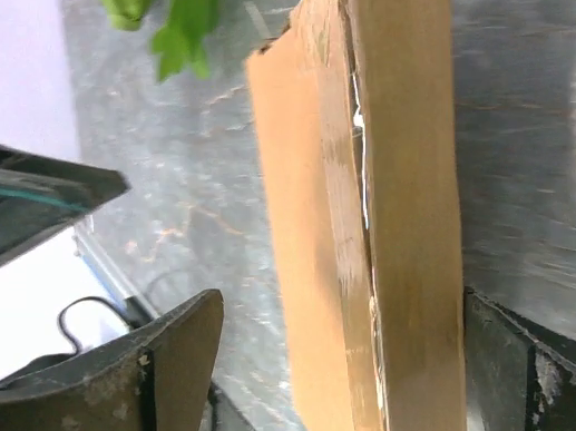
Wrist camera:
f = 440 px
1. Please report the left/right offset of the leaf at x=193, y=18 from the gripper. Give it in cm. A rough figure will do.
Relative to the jaws, the side-to-side position of the leaf at x=193, y=18 is 8 centimetres left.
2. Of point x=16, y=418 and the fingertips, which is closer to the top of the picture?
The fingertips are nearer the top of the picture than point x=16, y=418.
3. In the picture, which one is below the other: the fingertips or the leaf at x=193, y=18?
In the picture, the fingertips are below the leaf at x=193, y=18.
